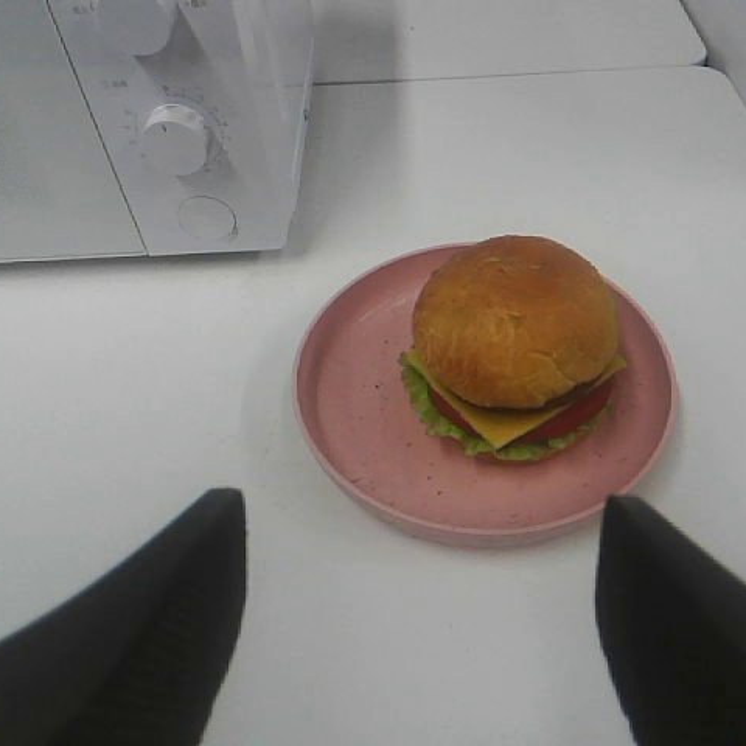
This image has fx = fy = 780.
the burger L/R of the fingertips: right
tool tip to the white microwave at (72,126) along axis (cm): 36
side shift to align with the white microwave (cm; use signs: + is left): +19
L/R of the pink speckled plate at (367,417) w.r.t. gripper: left
